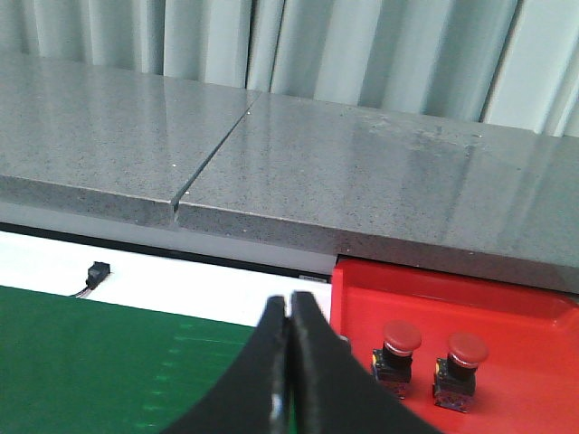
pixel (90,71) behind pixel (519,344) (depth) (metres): 0.565
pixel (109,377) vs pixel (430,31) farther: pixel (430,31)
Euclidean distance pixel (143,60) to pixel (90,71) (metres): 0.131
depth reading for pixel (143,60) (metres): 1.154
